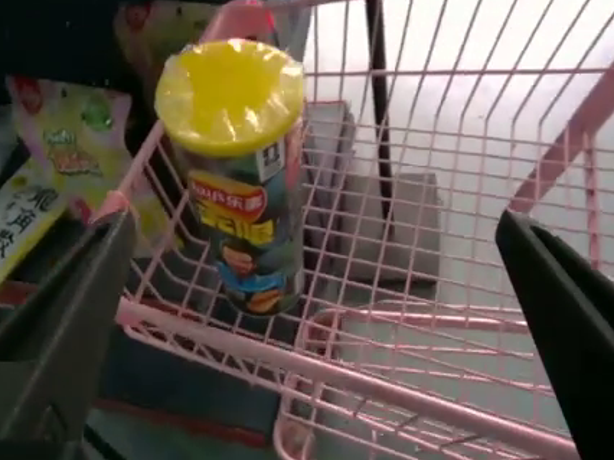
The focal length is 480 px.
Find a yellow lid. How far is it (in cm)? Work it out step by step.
Position in the image: (229, 94)
Opposite edges: (156, 98), (303, 98)
Apparent size = 303 − 156 = 147 px
True size ≈ 6.8 cm
Depth = focal length × true size / apparent size = 480 × 6.8 / 147 = 22.2 cm
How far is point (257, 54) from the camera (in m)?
0.225
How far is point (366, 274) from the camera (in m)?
1.069
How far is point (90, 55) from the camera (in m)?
0.626
